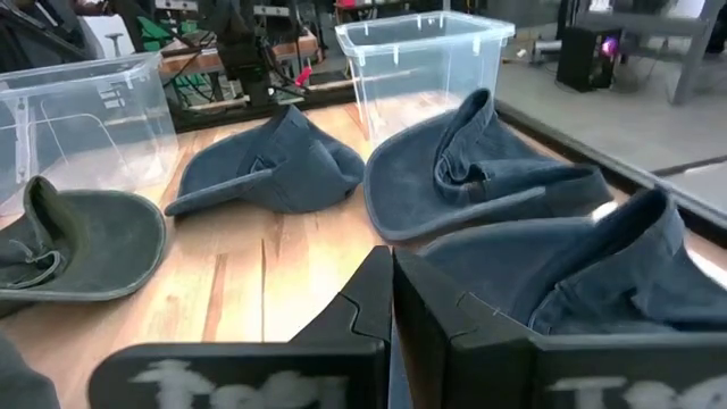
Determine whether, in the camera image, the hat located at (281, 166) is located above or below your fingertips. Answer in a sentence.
In the camera image, the hat located at (281, 166) is above the fingertips.
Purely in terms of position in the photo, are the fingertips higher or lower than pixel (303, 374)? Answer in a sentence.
The fingertips are higher in the photo.
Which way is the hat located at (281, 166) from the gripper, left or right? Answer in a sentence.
Aligning the TCP with the hat located at (281, 166) requires a shift to the left.
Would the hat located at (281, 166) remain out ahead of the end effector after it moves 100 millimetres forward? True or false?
true
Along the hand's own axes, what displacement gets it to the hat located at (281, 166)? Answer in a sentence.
It's 91 millimetres left, 38 millimetres down and 258 millimetres forward in the gripper's frame.
